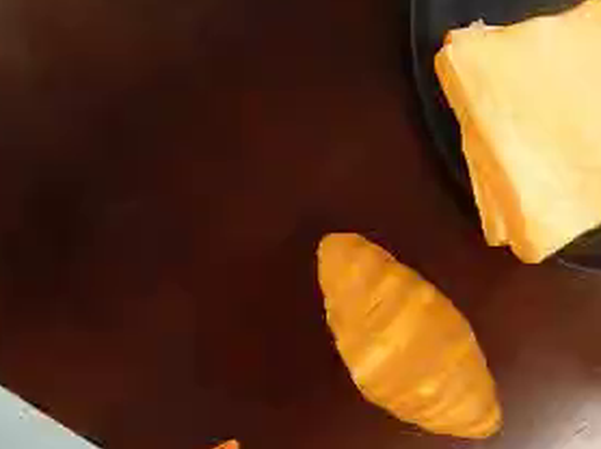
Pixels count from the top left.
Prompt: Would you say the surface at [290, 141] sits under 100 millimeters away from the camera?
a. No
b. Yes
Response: a

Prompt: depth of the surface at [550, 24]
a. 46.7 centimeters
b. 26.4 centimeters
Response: b

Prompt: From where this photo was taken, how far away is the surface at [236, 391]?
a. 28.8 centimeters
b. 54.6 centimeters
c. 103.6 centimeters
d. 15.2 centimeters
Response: a

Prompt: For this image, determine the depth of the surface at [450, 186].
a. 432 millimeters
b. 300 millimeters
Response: b

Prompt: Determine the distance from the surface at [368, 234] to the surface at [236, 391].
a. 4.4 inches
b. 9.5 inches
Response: a

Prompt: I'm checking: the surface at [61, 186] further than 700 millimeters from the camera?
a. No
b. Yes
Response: a

